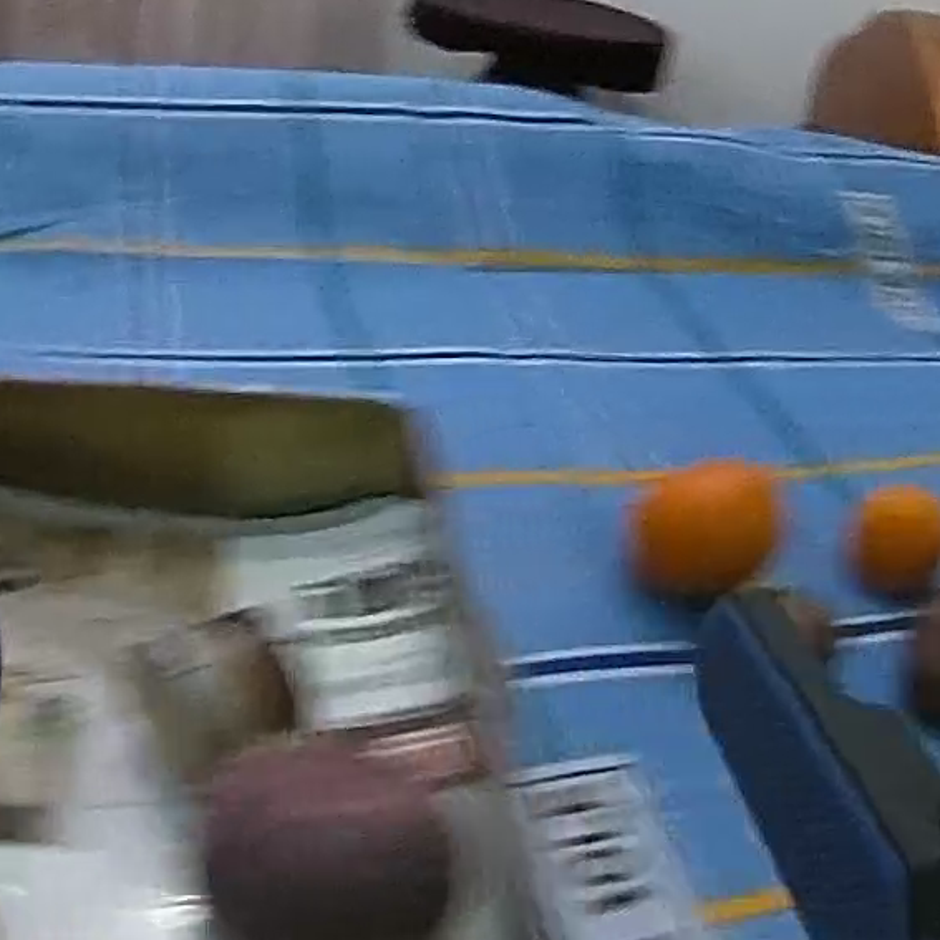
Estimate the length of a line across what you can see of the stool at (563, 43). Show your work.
Actual size ≈ 55.9 cm
Opposite edges: (407, 17), (663, 61)
Apparent size = sqrt((663 - 407)^2 + (61 - 17)^2) = 260 px
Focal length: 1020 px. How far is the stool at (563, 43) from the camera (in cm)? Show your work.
Distance from the camera = focal length * actual size / apparent size = 1020 * 55.9 / 260 = 219.3 cm
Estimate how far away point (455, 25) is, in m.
2.07
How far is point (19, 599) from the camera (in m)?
0.24
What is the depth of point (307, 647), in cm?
24.1
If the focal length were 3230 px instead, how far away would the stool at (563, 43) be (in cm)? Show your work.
Distance from the camera = focal length * actual size / apparent size = 3230 * 55.9 / 260 = 694.5 cm
